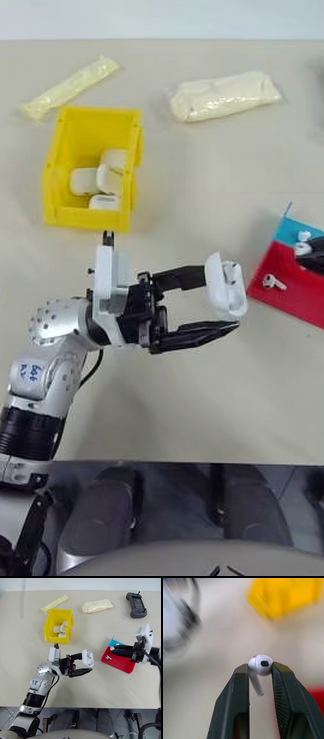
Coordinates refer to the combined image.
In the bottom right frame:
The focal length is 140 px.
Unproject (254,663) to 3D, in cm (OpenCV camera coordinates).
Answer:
(0.8, 0.3, 9.7)

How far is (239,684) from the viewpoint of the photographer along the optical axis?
0.070 m

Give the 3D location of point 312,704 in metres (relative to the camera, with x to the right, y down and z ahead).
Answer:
(0.030, 0.020, 0.059)

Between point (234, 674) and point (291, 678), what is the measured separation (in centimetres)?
3.0

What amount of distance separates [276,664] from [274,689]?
1.6 centimetres

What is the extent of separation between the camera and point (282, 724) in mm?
65

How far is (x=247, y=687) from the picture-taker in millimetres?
69

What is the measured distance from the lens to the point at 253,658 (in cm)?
10.1

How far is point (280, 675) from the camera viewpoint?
74mm

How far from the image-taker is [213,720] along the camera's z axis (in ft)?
0.198

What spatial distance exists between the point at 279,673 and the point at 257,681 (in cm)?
3.3

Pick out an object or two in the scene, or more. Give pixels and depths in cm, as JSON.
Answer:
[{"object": "earbuds", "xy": [261, 665], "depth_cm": 9.5}]

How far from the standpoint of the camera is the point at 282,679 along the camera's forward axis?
0.070 meters

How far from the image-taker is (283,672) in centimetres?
7.5
